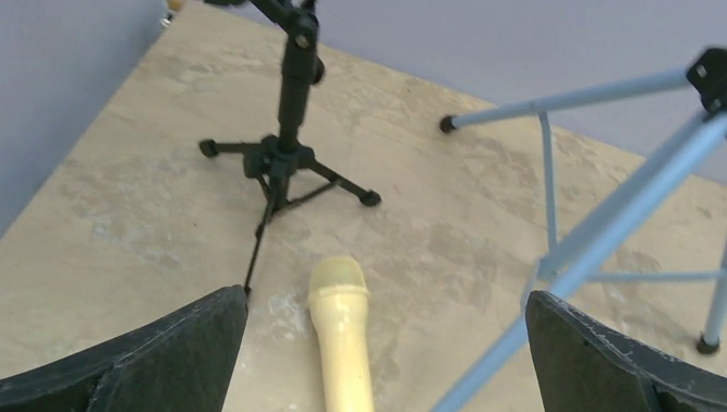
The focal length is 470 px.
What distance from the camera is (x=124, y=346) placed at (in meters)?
0.098

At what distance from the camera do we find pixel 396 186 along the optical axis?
1.584 ft

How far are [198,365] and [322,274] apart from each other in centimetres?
24.3

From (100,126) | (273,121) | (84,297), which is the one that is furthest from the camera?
(273,121)

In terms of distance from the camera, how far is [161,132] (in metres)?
0.454

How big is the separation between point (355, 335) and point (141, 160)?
0.812 ft

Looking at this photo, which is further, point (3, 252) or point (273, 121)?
point (273, 121)

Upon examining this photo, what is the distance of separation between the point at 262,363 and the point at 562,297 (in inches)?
8.69

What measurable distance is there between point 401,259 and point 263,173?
5.94 inches

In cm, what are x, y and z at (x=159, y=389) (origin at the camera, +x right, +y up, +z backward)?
(-4.2, -3.8, -10.0)

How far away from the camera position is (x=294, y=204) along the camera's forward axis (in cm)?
41.4

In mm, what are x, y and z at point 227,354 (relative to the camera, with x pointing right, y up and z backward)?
(-38, -42, -137)

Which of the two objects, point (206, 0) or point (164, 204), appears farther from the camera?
point (164, 204)

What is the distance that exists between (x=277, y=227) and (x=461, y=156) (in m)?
0.229

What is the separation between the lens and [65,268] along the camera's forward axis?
1.192 ft

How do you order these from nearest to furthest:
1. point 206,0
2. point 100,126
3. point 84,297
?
point 206,0 < point 84,297 < point 100,126

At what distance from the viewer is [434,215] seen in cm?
47.3

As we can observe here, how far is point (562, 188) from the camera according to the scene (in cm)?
54.4

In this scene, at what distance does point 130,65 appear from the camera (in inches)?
20.39

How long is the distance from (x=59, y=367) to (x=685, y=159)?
0.282 metres

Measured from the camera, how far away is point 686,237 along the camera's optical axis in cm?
54.6

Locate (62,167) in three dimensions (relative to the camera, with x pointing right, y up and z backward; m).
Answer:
(-0.246, 0.031, -0.411)

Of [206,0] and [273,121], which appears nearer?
[206,0]
